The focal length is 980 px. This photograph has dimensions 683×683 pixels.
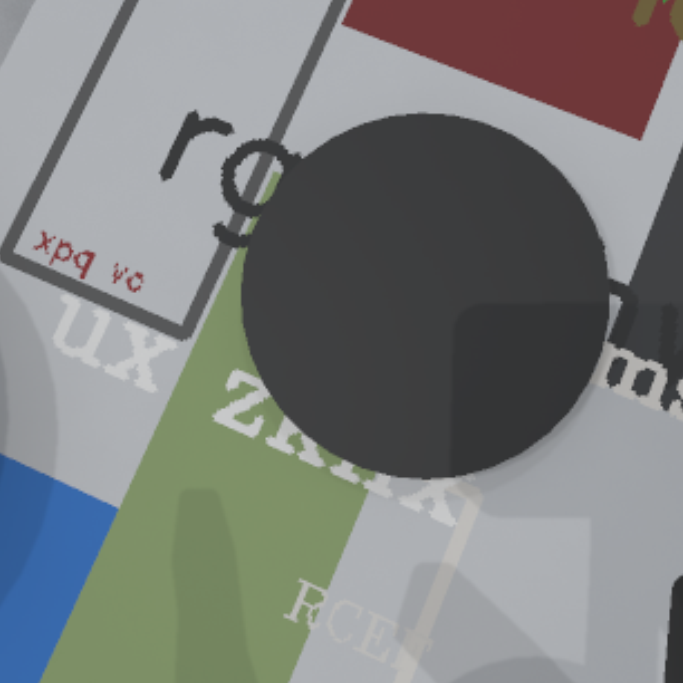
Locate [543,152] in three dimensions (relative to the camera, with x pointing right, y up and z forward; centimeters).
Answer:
(5.1, 4.7, 24.2)

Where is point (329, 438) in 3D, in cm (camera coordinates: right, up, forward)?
(-0.3, -2.3, 23.7)

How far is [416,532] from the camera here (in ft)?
0.779

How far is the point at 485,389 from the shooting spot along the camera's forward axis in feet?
0.770

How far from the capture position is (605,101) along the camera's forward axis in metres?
0.242

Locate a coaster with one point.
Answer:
[425,295]

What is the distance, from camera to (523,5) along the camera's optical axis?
24.6 cm

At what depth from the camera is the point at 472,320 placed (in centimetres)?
23.6

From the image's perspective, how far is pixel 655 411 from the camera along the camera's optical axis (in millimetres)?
235

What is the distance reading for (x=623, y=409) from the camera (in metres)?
0.236

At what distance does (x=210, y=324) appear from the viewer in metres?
0.246
